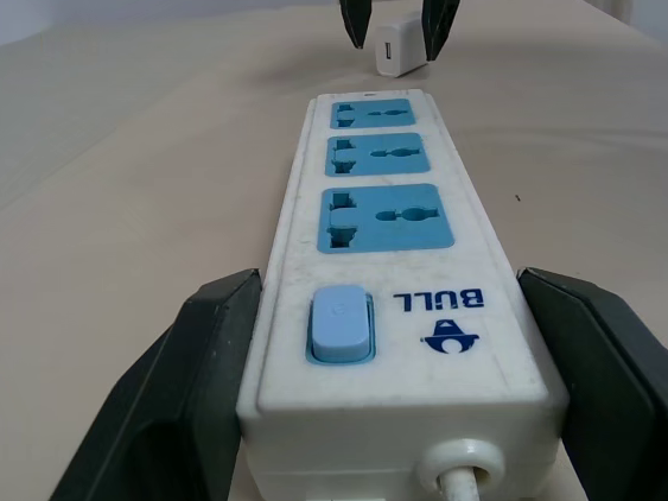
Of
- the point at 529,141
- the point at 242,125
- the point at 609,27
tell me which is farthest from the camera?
the point at 609,27

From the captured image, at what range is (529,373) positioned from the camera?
3.01 inches

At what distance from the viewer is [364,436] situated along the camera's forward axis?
79 millimetres

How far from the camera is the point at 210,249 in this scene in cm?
18.0

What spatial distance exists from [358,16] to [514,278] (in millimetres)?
253

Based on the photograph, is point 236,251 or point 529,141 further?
point 529,141

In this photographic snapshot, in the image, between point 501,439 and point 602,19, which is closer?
point 501,439

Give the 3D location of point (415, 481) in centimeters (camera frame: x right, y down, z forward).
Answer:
(1.5, 4.3, 8.5)

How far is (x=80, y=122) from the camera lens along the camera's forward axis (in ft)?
1.116

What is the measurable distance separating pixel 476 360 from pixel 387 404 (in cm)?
1.8

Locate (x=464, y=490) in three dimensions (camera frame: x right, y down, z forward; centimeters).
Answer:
(2.1, 3.9, 7.5)

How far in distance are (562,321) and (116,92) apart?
41.6cm

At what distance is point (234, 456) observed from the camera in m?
0.077

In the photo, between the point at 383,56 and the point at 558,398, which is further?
the point at 383,56

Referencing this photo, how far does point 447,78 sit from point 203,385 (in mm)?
307

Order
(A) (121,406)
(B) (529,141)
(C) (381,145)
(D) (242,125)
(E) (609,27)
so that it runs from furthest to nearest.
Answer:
1. (E) (609,27)
2. (D) (242,125)
3. (B) (529,141)
4. (C) (381,145)
5. (A) (121,406)

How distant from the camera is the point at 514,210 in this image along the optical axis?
18.4 centimetres

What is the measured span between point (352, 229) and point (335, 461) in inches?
2.27

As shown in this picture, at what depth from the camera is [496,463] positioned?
0.078m

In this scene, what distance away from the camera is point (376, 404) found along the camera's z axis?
7.6 cm

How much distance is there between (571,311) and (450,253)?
0.034 metres

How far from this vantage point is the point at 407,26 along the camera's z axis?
0.319 metres

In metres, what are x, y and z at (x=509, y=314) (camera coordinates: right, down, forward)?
(0.033, 0.012, 0.088)
